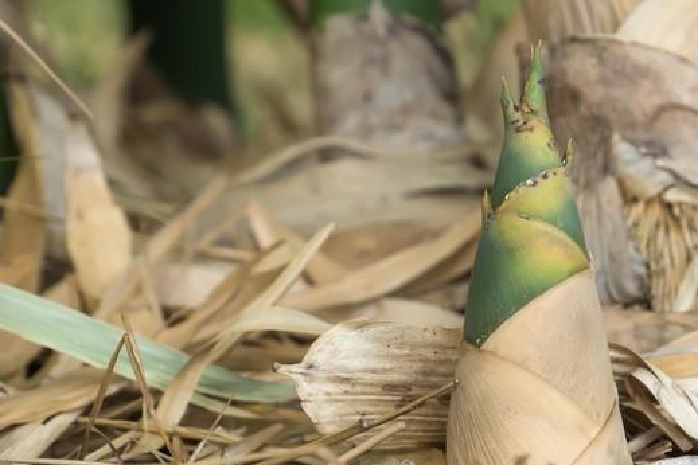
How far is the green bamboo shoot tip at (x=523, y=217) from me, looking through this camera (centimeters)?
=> Its depth is about 83.2 centimeters.
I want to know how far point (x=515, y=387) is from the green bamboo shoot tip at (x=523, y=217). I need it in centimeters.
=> About 8.1 centimeters apart.
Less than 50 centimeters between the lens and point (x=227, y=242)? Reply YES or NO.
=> NO
